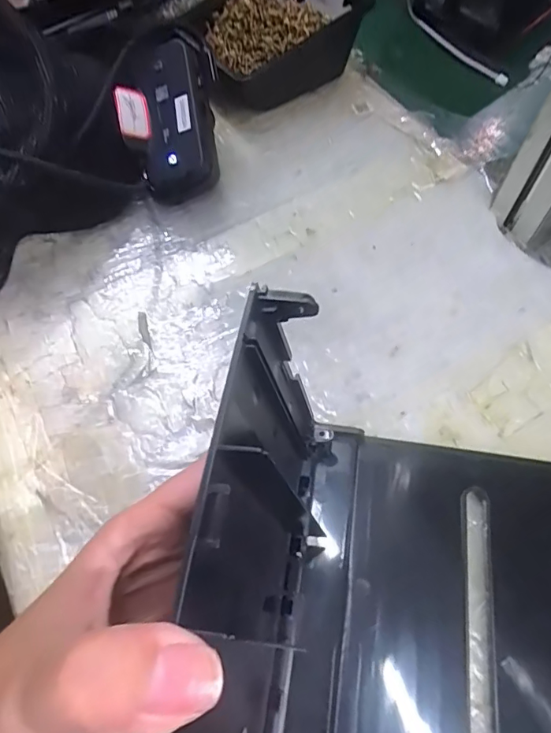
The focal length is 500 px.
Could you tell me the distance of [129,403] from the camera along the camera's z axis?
301 mm

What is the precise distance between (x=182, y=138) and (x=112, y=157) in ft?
0.17

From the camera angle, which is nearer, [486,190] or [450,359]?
[450,359]

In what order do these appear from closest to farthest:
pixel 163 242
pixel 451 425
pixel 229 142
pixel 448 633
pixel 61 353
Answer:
1. pixel 448 633
2. pixel 451 425
3. pixel 61 353
4. pixel 163 242
5. pixel 229 142

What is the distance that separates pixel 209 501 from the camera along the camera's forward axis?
14.0cm

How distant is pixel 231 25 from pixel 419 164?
190 millimetres

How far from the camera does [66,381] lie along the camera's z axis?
310mm

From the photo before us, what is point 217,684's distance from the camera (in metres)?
0.11

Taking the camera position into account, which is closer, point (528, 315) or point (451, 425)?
point (451, 425)

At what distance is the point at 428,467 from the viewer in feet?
0.90

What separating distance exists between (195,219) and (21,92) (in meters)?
0.17

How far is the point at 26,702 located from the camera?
0.11m

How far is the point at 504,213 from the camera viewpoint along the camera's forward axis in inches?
14.22

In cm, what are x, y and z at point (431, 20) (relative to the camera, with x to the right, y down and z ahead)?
(17.7, -39.1, 57.0)

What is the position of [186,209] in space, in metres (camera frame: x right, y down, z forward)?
(-0.067, -0.118, 0.377)

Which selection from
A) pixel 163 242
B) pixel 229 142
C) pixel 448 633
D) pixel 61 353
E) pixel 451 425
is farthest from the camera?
pixel 229 142

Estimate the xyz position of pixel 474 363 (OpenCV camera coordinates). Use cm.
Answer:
(12.5, -0.2, 31.0)

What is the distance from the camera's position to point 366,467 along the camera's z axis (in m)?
0.27

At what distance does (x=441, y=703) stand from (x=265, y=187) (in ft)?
1.14

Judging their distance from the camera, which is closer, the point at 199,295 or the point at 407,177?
the point at 199,295

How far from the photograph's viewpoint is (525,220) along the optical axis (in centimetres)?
34.9

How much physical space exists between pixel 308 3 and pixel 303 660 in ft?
1.64

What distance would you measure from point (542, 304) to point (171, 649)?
31.6cm
